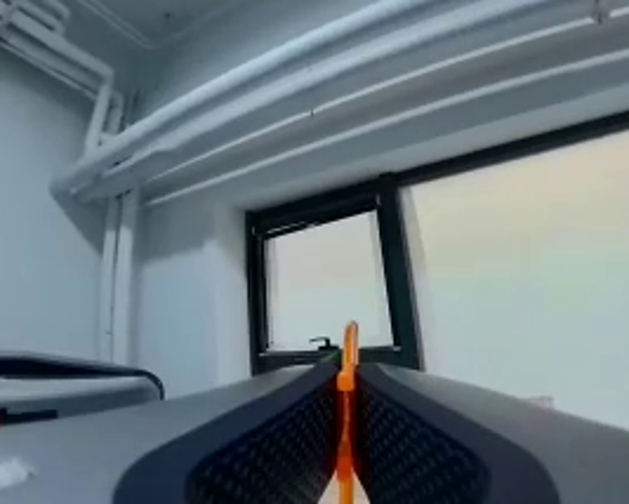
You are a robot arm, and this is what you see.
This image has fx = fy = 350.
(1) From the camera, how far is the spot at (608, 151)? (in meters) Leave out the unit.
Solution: 1.186
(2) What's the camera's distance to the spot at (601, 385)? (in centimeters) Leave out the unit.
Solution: 114.7
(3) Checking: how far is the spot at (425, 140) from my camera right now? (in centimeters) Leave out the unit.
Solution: 134.9
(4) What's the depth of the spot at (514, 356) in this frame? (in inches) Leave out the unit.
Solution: 53.4
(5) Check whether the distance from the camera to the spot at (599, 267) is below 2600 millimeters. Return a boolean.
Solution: True
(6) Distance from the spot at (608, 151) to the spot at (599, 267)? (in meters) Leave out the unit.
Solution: 0.511
